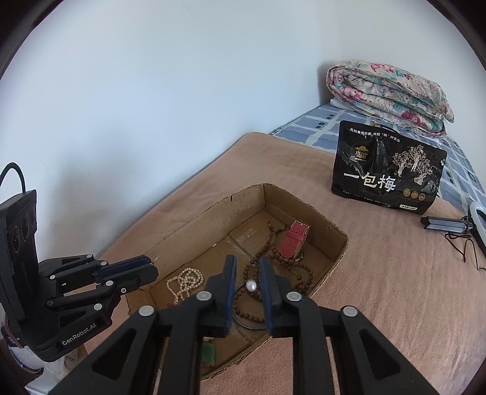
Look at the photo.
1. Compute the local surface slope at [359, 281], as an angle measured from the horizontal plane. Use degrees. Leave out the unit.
0
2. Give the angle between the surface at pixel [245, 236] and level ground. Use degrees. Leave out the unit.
1
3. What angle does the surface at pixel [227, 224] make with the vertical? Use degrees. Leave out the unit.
14
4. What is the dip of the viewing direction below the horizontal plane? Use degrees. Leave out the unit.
42
